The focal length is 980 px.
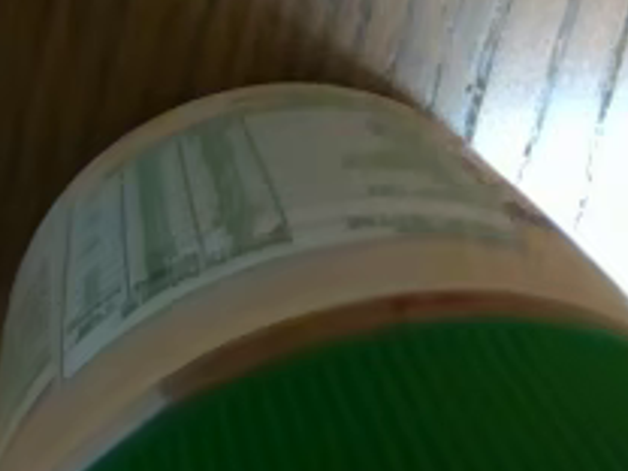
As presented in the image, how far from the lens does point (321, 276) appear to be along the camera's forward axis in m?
0.076

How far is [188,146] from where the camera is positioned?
0.344 feet

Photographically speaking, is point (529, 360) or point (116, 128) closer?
point (529, 360)

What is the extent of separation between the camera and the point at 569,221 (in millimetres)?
139

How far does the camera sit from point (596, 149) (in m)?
0.136

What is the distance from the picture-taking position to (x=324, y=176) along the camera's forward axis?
3.61 inches

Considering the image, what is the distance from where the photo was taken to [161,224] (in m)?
0.091

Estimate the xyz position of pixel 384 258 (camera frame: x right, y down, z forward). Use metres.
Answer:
(0.006, 0.002, 0.078)

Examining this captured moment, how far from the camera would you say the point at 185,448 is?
0.064 meters

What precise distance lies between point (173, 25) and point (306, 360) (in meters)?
0.063

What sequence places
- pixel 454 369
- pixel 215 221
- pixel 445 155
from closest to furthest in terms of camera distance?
pixel 454 369 < pixel 215 221 < pixel 445 155

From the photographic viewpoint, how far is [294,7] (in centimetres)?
12.0

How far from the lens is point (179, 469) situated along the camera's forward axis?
0.063 meters

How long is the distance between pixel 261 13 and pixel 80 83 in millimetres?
23

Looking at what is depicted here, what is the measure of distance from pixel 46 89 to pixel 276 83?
0.090ft

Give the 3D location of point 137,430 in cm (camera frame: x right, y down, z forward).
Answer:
(-1.2, 1.3, 6.8)

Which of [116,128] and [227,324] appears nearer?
[227,324]

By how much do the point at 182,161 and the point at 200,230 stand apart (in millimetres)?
18

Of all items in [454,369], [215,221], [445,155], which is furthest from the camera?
[445,155]

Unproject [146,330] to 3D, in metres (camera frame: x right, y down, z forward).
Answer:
(-0.013, 0.007, 0.077)

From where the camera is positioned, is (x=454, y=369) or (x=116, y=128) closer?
(x=454, y=369)
